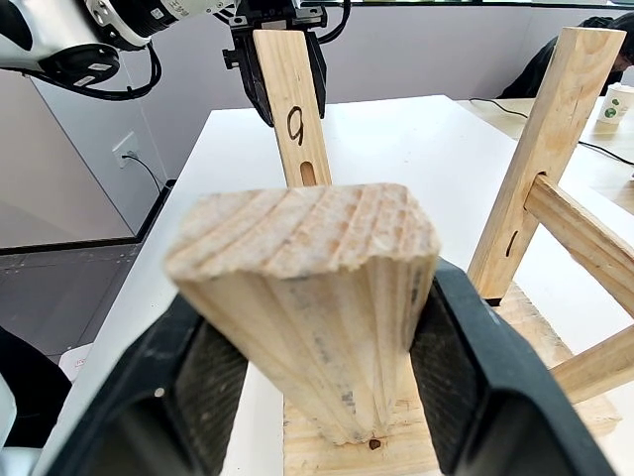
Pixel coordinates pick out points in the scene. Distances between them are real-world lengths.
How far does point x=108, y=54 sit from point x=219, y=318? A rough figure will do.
38 centimeters
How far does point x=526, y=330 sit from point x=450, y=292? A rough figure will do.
25 centimeters
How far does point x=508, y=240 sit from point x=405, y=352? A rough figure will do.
20 centimeters
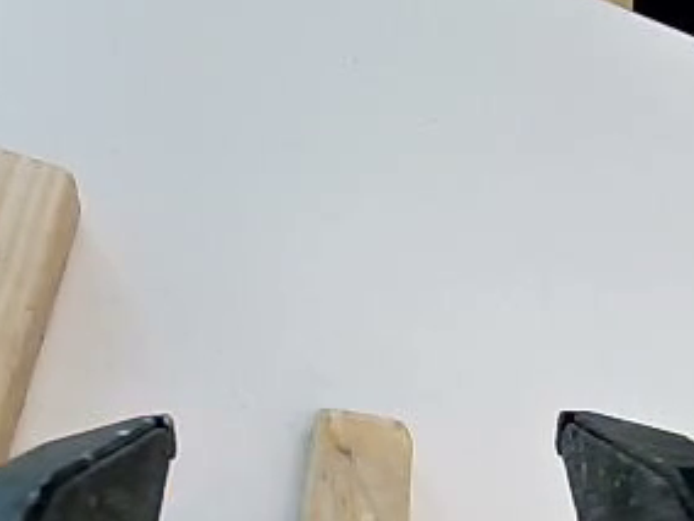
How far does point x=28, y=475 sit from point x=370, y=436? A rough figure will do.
12 centimeters
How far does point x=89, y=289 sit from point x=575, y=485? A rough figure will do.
14 centimeters
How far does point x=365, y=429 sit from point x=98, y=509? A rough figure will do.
11 centimeters
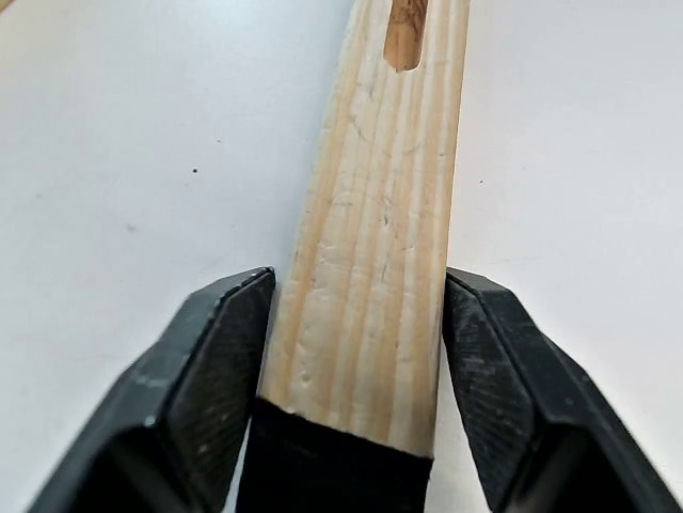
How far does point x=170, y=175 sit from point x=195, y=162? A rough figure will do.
1 centimeter
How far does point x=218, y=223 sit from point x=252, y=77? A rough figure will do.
6 centimeters
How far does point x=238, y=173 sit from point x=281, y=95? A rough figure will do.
3 centimeters
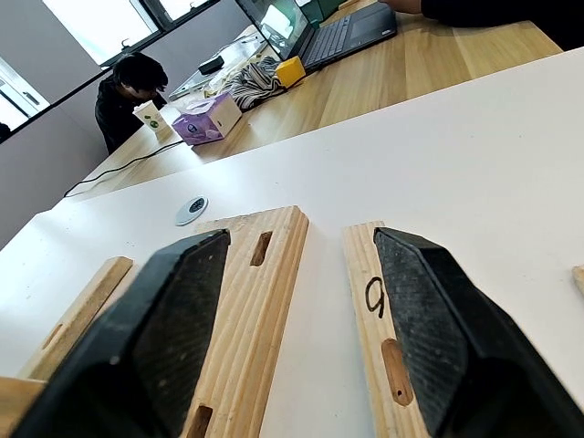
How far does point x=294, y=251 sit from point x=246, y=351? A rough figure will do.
9 centimeters
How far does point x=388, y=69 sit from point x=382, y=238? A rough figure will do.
46 centimeters
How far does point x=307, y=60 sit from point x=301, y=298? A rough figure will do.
63 centimeters
